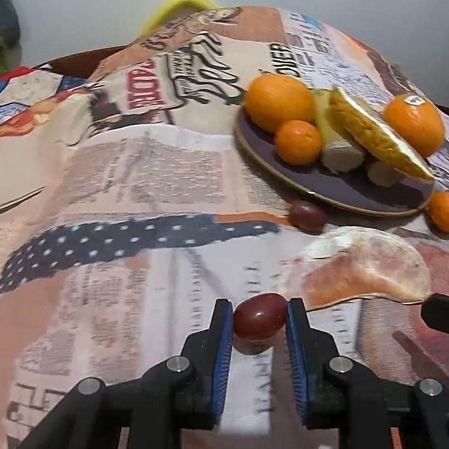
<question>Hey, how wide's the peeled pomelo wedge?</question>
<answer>Approximately 4.3 cm</answer>
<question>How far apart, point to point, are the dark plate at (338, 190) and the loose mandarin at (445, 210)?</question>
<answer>Approximately 9.0 cm</answer>
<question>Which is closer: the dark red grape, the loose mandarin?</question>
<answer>The dark red grape</answer>
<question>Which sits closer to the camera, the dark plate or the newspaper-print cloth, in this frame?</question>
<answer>The newspaper-print cloth</answer>
